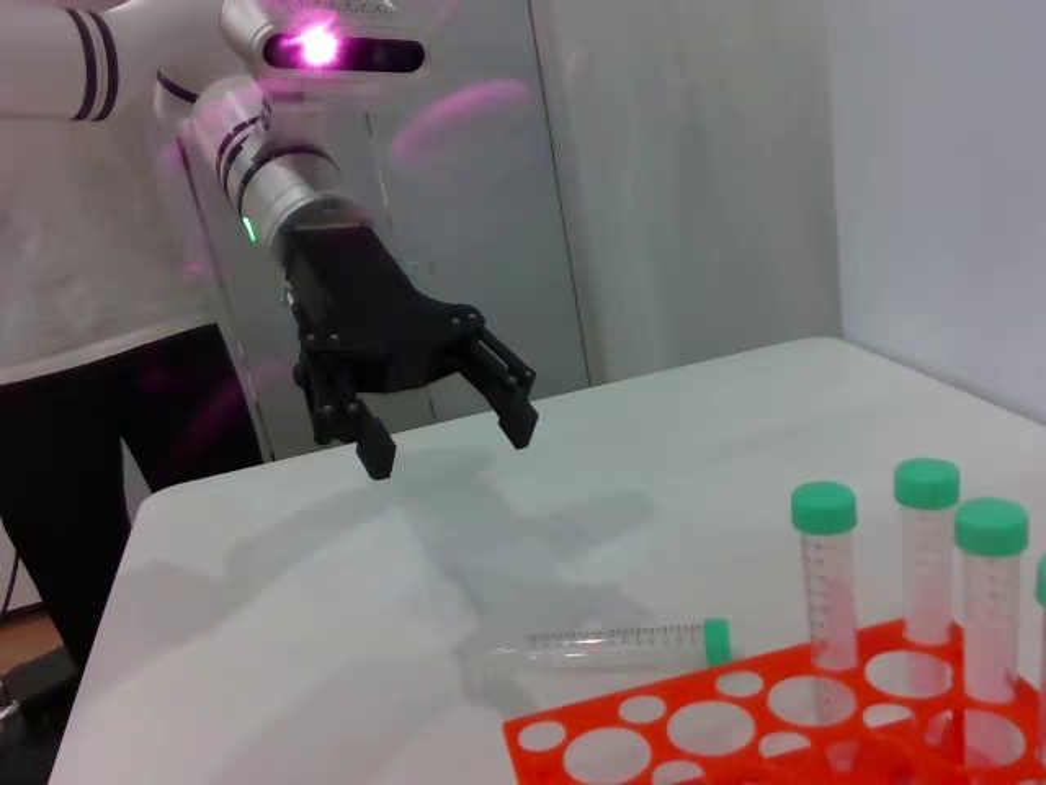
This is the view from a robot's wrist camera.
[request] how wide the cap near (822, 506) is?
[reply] 0.02 m
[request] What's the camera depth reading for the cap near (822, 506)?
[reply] 0.33 m
